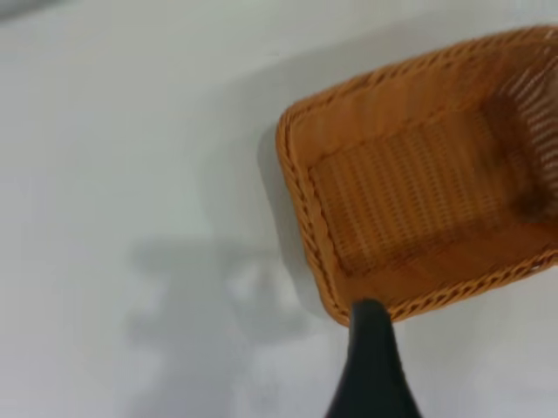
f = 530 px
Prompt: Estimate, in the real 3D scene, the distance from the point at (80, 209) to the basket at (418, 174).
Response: About 32.6 centimetres apart.

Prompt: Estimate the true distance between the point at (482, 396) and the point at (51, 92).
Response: Approximately 51.9 centimetres.

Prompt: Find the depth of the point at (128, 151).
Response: 52.0 centimetres or so.

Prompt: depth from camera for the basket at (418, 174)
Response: About 52.4 centimetres from the camera.

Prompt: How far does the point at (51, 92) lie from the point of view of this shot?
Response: 51.4 centimetres.

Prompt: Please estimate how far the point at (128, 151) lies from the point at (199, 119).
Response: Around 7.5 centimetres, point to point.

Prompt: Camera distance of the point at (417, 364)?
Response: 54.0 centimetres.

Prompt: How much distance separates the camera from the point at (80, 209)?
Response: It's roughly 50.9 centimetres from the lens.

